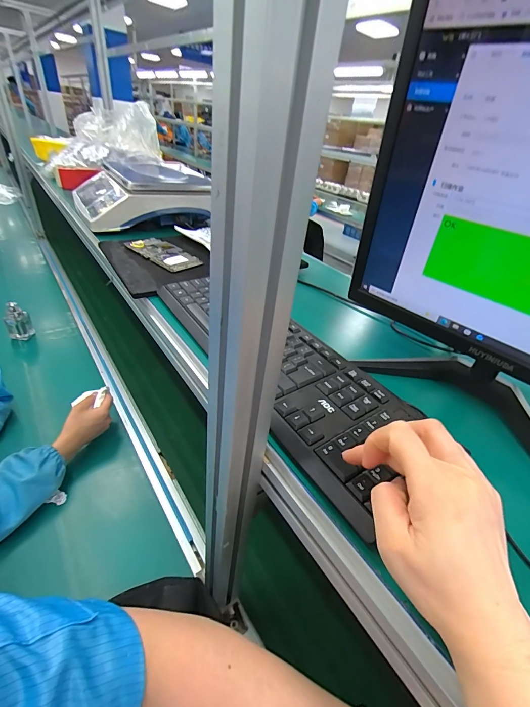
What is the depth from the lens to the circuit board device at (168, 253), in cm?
62.7
